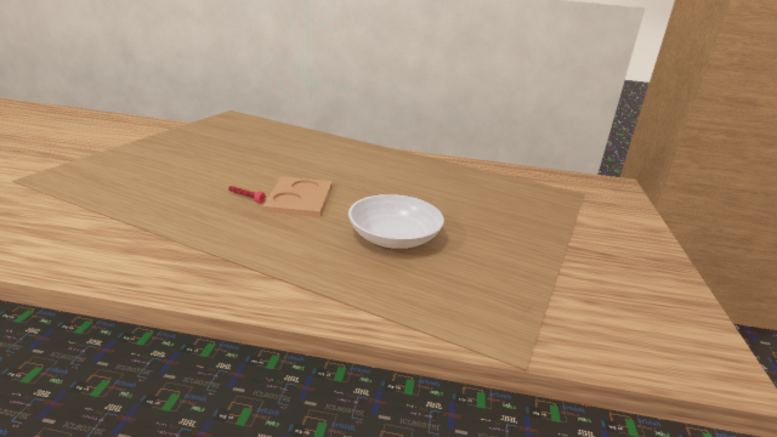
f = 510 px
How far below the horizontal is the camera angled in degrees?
28
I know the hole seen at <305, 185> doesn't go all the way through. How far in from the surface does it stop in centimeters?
0.4
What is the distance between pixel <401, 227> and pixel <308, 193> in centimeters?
14.2
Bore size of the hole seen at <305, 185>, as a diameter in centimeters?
3.7
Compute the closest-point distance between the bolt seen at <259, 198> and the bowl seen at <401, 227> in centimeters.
12.9
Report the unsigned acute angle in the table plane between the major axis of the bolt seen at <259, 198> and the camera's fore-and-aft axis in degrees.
67
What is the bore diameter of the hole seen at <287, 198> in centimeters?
3.7
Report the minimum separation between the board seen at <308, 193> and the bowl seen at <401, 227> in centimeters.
4.8
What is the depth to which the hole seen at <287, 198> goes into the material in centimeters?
0.4
